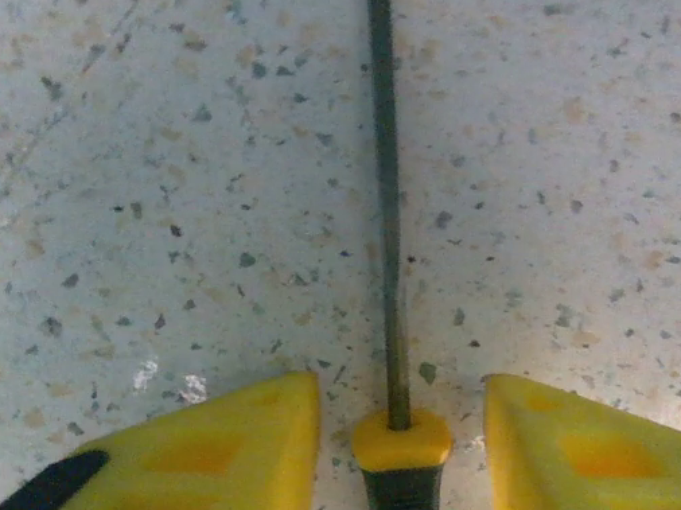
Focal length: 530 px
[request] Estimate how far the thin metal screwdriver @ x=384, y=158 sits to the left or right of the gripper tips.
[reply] 0.3 cm to the left.
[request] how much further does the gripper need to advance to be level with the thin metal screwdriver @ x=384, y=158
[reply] 1.6 cm.
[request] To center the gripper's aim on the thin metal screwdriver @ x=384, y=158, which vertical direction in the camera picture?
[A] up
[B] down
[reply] A
